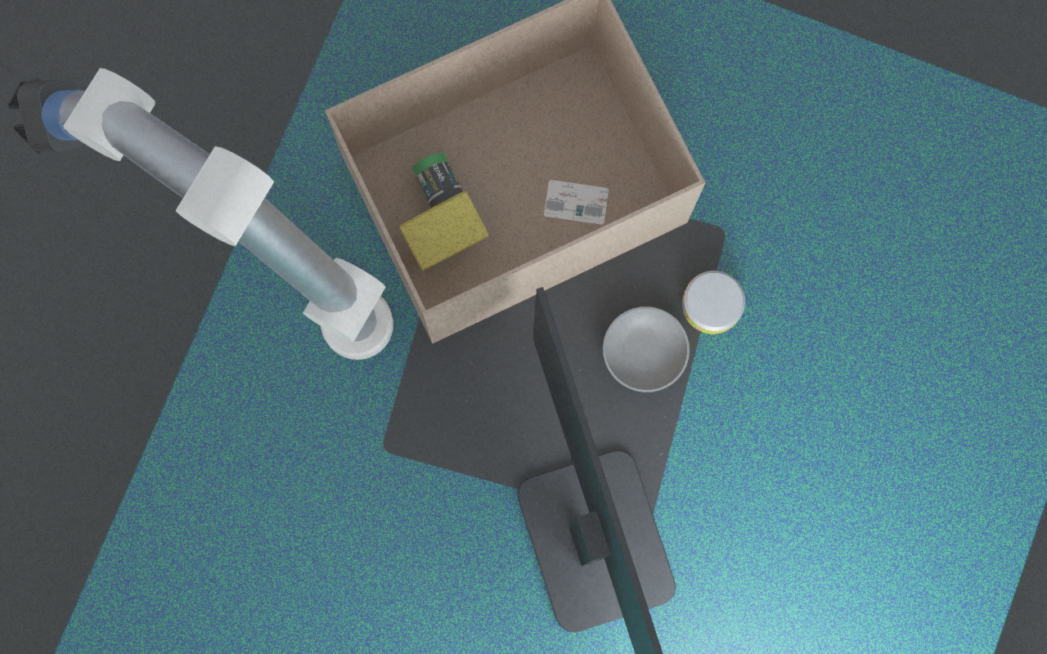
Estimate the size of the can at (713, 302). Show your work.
True size ~ 8.7 cm
Endpoints: (713, 271), (713, 333)
Apparent size = 333 - 271 = 62 px
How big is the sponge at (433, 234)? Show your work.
True size ~ 10.4 cm
Endpoints: (409, 248), (477, 212)
Apparent size = sqrt((477 - 409)**2 + (248 - 212)**2) = 77 px
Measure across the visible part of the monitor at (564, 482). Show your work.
True size ~ 16.8 cm
Endpoints: (518, 497), (634, 460)
Apparent size = sqrt((634 - 518)**2 + (497 - 460)**2) = 122 px
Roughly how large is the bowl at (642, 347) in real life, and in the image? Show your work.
True size ~ 11.8 cm
Endpoints: (608, 330), (684, 368)
Apparent size = sqrt((684 - 608)**2 + (368 - 330)**2) = 85 px
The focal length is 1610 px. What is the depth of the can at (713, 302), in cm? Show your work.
Distance from the camera = focal length * true size / apparent size = 1610 * 8.7 / 62 = 225.9 cm
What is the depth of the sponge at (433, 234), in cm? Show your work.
Distance from the camera = focal length * true size / apparent size = 1610 * 10.4 / 77 = 217.5 cm
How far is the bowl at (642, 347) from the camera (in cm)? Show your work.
Distance from the camera = focal length * true size / apparent size = 1610 * 11.8 / 85 = 223.5 cm
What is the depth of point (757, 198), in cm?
229.6
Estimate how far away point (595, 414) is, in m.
2.24
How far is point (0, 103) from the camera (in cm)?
301.4
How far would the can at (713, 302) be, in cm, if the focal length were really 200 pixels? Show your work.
Distance from the camera = focal length * true size / apparent size = 200 * 8.7 / 62 = 28.1 cm
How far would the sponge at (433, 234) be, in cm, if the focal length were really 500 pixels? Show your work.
Distance from the camera = focal length * true size / apparent size = 500 * 10.4 / 77 = 67.5 cm
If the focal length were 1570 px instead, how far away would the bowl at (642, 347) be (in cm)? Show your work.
Distance from the camera = focal length * true size / apparent size = 1570 * 11.8 / 85 = 218.0 cm
